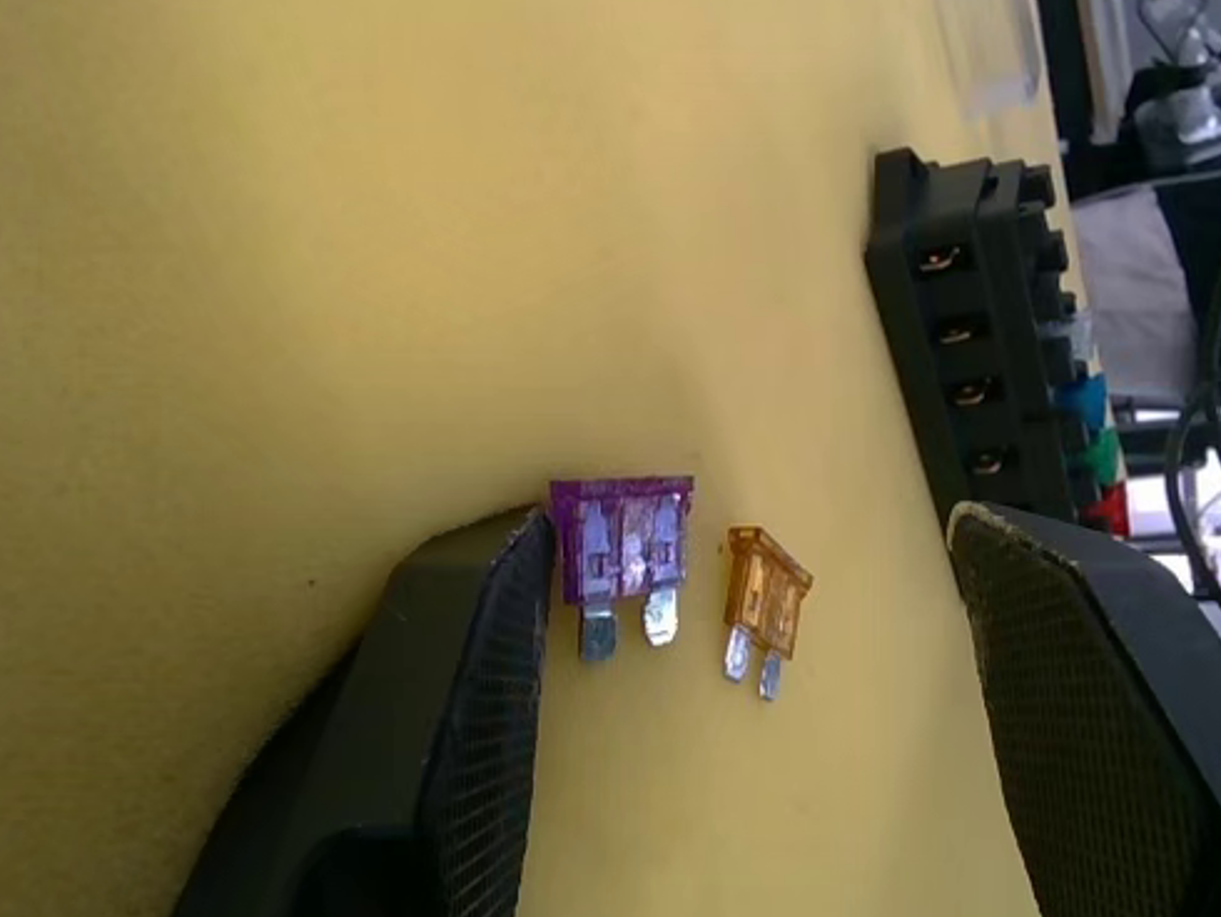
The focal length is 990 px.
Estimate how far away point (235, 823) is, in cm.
6.4
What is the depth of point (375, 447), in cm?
8.1
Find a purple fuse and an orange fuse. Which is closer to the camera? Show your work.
Purple fuse: at (619, 544), depth ≈ 10.1 cm
Orange fuse: at (766, 594), depth ≈ 13.4 cm
Compare the depths: 10.1 < 13.4
Answer: purple fuse
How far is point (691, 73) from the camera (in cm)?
13.6
